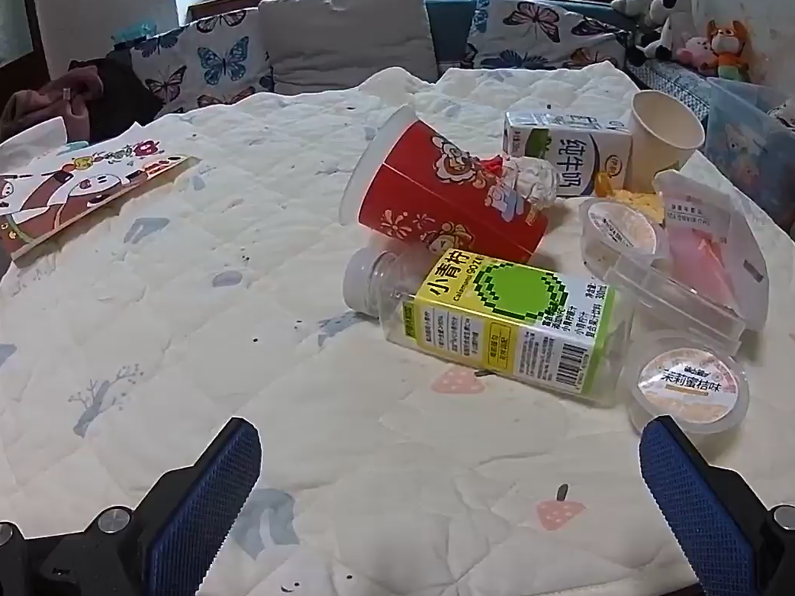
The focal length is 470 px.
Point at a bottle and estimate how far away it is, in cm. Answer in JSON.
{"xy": [546, 330], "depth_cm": 22.1}
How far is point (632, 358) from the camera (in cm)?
23.6
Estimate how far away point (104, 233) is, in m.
0.378
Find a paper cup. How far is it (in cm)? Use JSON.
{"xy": [669, 133], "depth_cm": 36.6}
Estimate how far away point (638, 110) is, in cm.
36.1
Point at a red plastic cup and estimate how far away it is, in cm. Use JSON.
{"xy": [415, 188], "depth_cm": 26.4}
